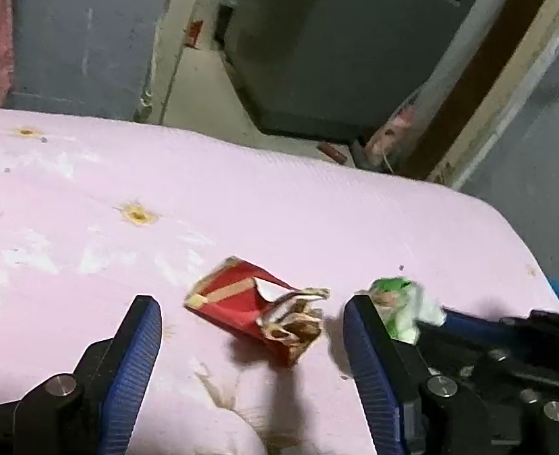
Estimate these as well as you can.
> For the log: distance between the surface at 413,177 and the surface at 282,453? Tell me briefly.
Straight line: 1.010 m.
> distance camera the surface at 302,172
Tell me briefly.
I'd estimate 0.246 m.
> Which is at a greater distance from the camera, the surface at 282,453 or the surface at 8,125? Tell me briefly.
Farther: the surface at 8,125
